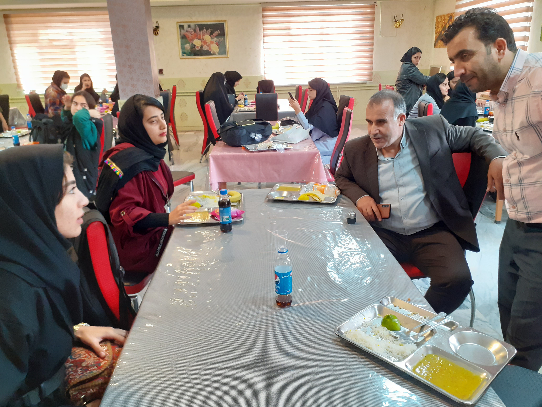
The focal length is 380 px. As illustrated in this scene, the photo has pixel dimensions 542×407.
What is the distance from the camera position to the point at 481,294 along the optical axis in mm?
2266

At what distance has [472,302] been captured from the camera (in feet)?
6.14

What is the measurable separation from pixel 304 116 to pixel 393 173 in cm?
218

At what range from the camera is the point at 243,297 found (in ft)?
3.77

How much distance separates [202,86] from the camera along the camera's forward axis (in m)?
8.00

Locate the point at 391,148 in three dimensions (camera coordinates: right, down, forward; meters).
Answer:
(0.62, -0.28, 1.94)

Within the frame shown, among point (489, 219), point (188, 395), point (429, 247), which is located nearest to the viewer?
point (188, 395)

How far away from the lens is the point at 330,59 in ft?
26.4

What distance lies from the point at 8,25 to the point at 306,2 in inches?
237

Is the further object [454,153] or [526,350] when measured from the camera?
[454,153]

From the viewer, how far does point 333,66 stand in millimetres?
8102

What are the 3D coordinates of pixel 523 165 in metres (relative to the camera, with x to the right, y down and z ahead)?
(0.88, -0.13, 1.32)

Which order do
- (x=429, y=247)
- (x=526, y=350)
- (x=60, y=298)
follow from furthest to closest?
(x=429, y=247) → (x=526, y=350) → (x=60, y=298)

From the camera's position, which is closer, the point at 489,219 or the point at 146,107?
the point at 146,107

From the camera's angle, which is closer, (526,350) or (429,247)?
(526,350)

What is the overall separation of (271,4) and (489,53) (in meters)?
7.19

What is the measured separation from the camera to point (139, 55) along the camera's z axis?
4.28 metres

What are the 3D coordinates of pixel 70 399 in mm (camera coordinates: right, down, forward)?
(-534, 523, 1011)

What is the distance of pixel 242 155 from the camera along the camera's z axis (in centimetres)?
296

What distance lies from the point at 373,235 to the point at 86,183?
2.56 meters

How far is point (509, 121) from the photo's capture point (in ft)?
4.32

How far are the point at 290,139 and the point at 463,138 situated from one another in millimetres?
1615

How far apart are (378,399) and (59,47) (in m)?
9.11
